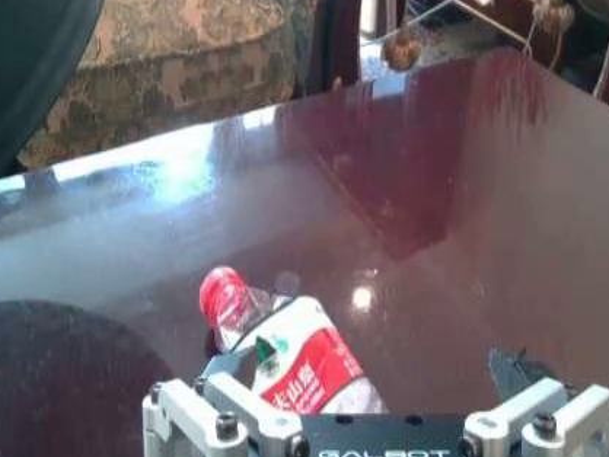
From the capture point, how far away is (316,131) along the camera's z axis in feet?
1.89

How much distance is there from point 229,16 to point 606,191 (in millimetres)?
756

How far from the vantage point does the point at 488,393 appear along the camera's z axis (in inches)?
13.50

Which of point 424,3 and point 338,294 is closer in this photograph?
point 338,294

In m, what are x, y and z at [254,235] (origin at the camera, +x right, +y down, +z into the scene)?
(-0.046, 0.004, 0.452)

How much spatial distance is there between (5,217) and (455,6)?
4.759 feet

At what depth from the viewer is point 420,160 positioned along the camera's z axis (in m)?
0.54

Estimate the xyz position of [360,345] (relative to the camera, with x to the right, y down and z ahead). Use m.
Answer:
(0.045, 0.068, 0.370)

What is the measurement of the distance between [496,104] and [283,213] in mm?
359

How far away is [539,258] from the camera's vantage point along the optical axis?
17.29 inches

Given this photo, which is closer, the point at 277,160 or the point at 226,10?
the point at 277,160

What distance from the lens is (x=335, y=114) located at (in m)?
0.61

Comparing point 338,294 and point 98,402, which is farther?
point 338,294

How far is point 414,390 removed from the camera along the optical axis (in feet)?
1.13

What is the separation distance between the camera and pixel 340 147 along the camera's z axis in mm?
555

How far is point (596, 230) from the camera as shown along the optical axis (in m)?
0.47

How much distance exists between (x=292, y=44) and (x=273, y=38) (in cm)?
7.0
